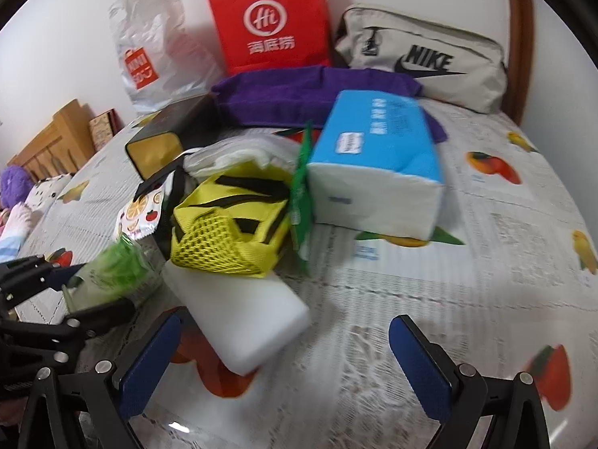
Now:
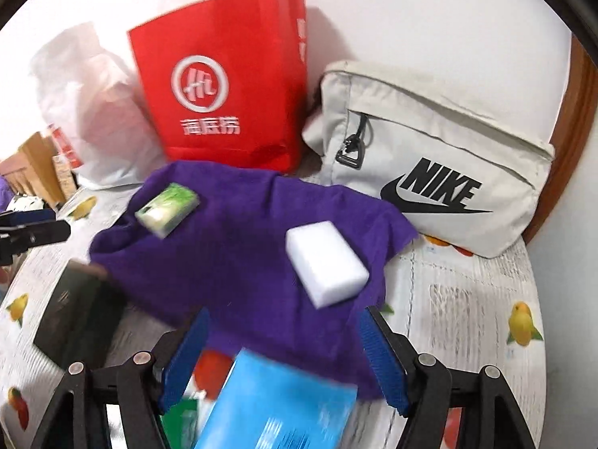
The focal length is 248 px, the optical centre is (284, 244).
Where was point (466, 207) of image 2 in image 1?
[448, 70]
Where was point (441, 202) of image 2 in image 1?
[432, 68]
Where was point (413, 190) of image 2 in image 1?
[412, 63]
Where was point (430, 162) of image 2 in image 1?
[417, 46]
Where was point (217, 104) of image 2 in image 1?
[278, 29]
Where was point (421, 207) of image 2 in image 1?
[420, 73]
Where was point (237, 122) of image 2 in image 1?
[292, 39]
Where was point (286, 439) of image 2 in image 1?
[390, 105]
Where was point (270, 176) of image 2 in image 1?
[320, 67]
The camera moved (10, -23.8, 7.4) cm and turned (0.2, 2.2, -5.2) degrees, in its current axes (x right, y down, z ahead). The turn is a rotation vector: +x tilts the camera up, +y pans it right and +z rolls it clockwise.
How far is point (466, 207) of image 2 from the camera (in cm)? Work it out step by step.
Match in image 1: (448, 70)
Lens distortion: too large to triangulate
Depth ≈ 22.5 cm
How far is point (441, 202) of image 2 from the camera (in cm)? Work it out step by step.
Match in image 1: (432, 68)
Lens distortion: too large to triangulate
Depth ≈ 23.7 cm
